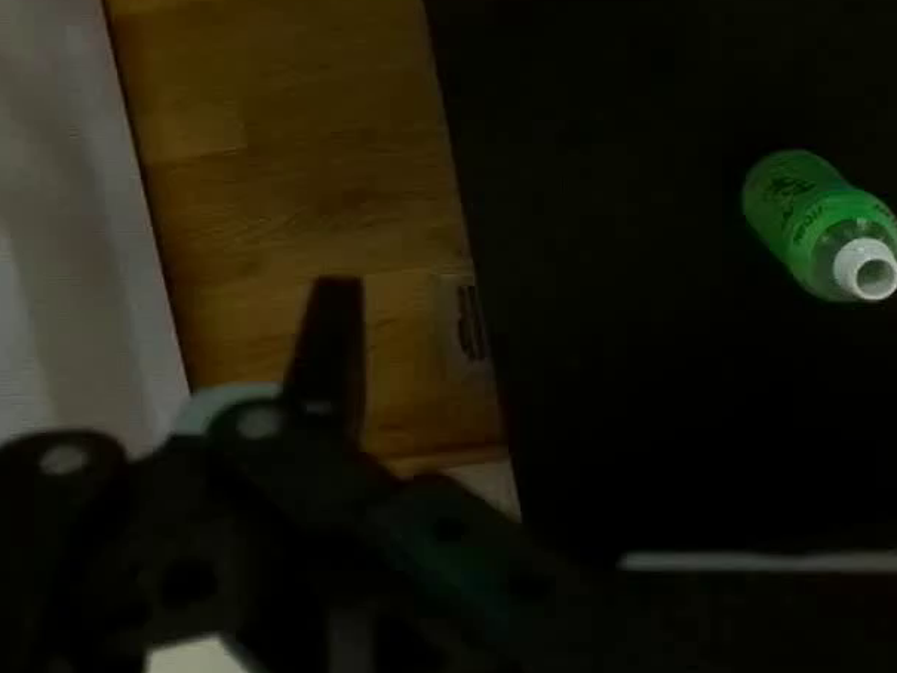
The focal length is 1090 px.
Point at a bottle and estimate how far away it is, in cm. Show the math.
Location: (802, 215)
Opposite edges: (790, 275), (854, 186)
Size in pixels = √((854 − 790)² + (275 − 186)²) = 110 px
Real size ≈ 6.2 cm
Depth = focal length × real size ÷ size in pixels = 1090 × 6.2 ÷ 110 = 61.4 cm
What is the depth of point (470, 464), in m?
1.33
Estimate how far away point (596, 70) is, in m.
0.76
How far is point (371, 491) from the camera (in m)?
0.10
